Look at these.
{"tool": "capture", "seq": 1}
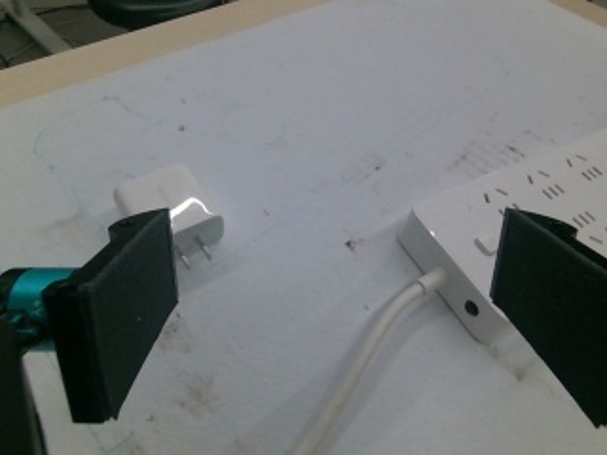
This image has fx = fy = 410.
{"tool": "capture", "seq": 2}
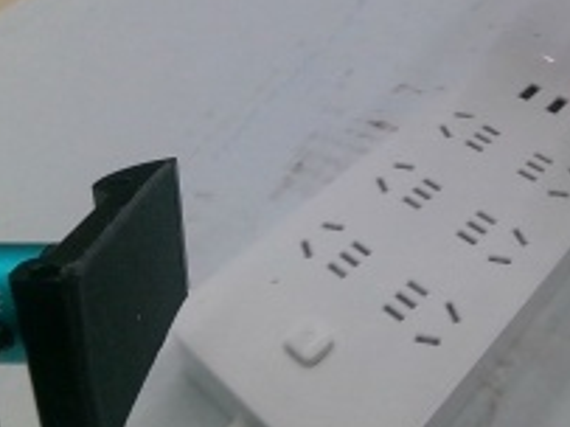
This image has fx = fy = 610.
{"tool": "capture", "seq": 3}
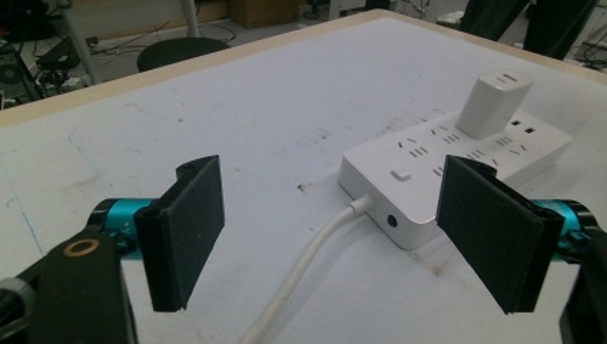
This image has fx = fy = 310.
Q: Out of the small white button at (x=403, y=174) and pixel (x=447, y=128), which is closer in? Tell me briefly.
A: The small white button at (x=403, y=174).
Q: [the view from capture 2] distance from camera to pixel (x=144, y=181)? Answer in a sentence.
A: That's 95 mm.
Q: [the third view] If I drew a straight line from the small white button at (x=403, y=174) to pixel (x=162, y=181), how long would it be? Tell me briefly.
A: approx 190 mm
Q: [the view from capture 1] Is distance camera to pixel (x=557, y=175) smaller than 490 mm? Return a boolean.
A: True
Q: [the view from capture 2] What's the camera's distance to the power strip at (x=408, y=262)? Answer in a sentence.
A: It's about 210 mm away.
